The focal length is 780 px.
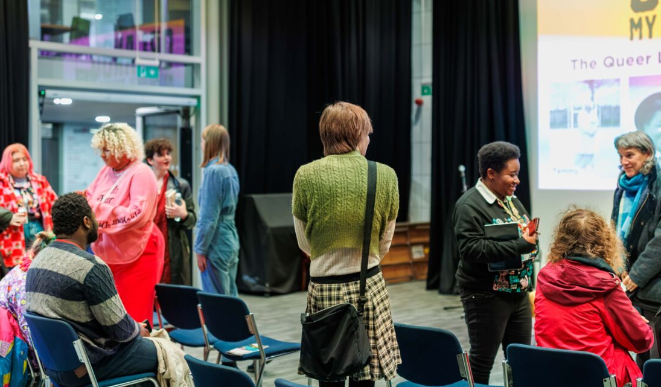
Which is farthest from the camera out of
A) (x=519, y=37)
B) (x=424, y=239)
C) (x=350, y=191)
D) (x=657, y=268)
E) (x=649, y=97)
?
(x=424, y=239)

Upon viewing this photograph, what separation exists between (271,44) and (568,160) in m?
3.51

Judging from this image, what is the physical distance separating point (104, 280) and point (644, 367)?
2.05 m

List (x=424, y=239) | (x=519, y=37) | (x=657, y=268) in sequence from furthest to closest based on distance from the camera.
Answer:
1. (x=424, y=239)
2. (x=519, y=37)
3. (x=657, y=268)

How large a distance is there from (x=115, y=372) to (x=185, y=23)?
5.59 meters

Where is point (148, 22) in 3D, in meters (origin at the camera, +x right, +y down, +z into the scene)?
(-1.82, -1.72, 7.92)

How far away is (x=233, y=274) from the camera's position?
5.03 m

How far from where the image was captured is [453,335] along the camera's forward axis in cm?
296

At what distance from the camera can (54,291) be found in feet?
10.3

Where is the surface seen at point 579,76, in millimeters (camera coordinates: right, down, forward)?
(2160, -1017, 6716)

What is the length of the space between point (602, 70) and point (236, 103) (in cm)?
374

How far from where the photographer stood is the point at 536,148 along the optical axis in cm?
752

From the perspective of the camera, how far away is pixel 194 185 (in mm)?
8319

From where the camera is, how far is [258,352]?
3.82 metres

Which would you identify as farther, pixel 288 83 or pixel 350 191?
pixel 288 83

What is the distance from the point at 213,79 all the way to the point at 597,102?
13.0 feet

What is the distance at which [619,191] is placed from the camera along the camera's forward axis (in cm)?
417

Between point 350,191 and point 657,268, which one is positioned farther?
point 657,268

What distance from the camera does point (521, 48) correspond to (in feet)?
25.1

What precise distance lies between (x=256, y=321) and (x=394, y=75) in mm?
3728

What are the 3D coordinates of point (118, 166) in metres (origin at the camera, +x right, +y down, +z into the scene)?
(-1.14, -0.14, 4.22)

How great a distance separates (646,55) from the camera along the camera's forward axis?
624cm
